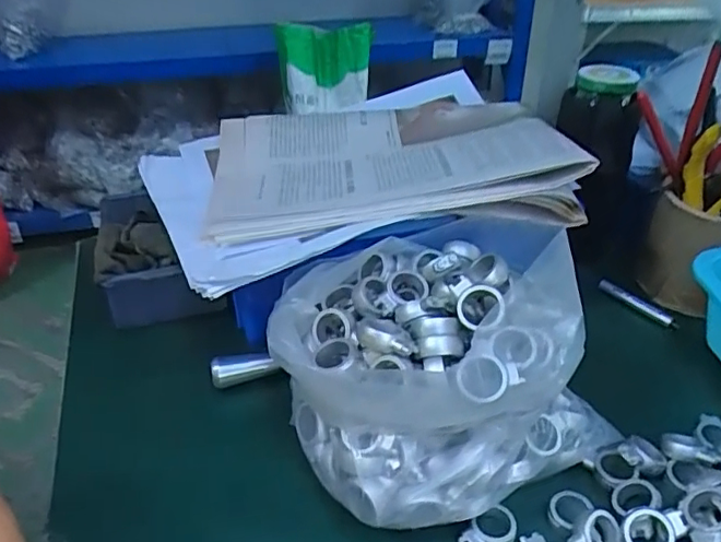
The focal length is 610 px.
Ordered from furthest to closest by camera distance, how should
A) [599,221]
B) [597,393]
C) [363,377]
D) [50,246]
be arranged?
[50,246] → [599,221] → [597,393] → [363,377]

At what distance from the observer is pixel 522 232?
1.285 ft

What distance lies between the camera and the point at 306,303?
357mm

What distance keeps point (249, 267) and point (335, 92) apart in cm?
127.0

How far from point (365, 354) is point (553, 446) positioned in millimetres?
128

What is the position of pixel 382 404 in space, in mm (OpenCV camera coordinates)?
(11, 68, 313)

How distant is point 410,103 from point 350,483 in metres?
0.391

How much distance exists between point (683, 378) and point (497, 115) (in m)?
0.260

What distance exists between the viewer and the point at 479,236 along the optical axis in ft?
1.297

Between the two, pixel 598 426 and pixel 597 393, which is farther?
pixel 597 393

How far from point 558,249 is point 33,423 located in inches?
59.57

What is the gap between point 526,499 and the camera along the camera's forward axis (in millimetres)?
359

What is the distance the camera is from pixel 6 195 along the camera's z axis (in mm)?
2375

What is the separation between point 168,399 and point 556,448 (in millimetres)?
278

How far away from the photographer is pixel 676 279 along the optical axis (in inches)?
19.97

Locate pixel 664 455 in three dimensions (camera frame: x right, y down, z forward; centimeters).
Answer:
(18.9, 11.4, 38.0)

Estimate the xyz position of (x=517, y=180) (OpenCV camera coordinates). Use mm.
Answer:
(109, -62, 424)

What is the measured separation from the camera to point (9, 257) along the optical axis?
6.883 ft

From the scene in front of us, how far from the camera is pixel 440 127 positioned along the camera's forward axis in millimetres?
528

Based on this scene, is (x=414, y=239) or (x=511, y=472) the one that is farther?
(x=414, y=239)

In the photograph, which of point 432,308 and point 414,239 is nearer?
point 432,308

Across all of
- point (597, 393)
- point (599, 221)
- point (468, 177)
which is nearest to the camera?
point (468, 177)

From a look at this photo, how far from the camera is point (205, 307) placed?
0.506 meters
